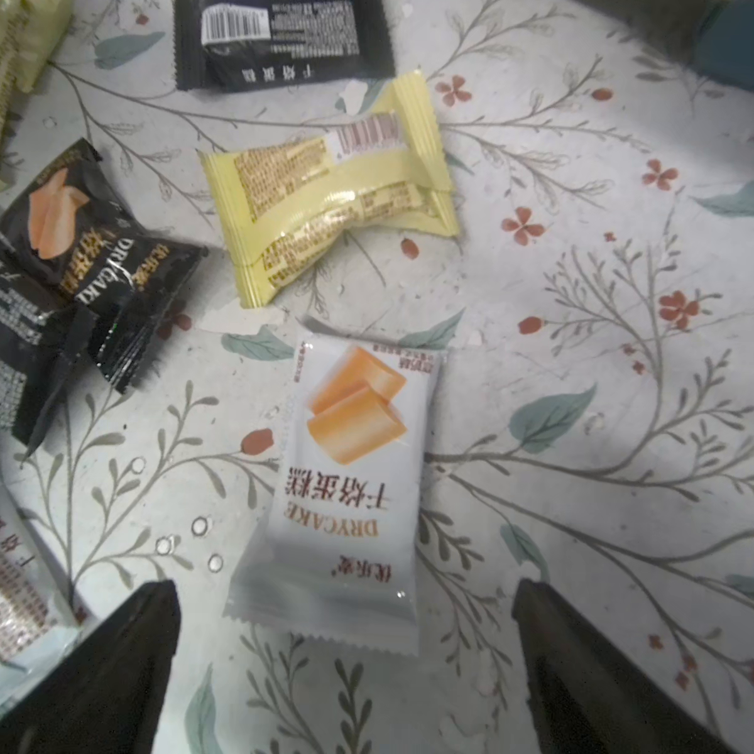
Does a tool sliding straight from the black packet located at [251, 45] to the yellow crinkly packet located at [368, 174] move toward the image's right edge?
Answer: Yes.
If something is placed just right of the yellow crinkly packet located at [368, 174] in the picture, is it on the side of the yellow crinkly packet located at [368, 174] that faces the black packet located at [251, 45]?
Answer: No.
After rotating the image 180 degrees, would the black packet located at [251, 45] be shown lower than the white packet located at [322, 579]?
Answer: Yes.
